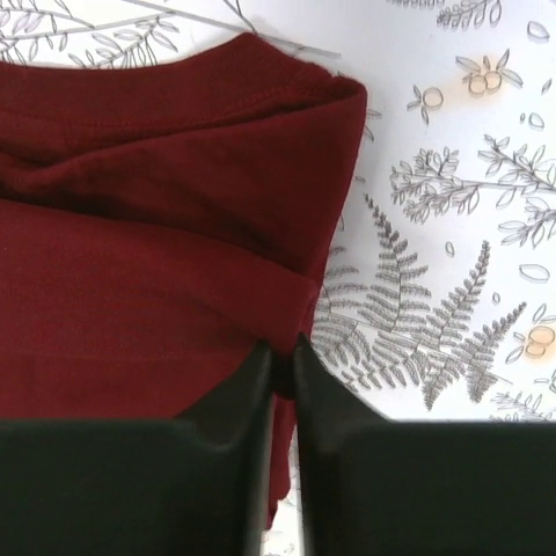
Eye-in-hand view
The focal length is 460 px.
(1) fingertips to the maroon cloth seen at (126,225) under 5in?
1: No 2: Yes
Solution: 2
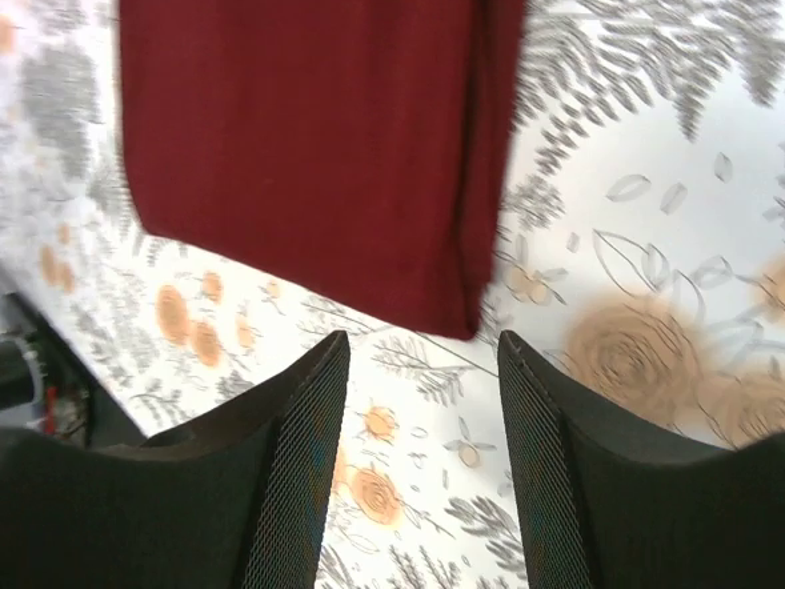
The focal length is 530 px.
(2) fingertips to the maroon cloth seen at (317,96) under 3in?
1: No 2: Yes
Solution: 1
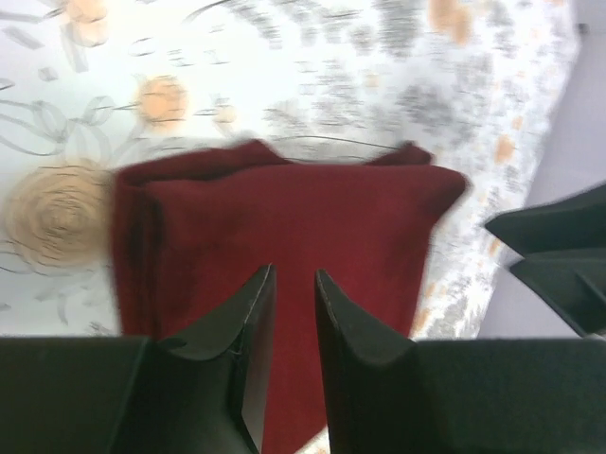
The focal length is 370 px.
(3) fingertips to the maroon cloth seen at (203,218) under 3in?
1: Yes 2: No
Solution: 1
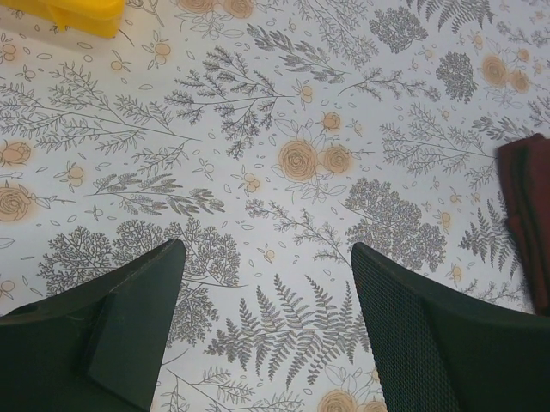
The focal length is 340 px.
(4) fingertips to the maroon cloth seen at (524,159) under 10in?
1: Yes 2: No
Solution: 2
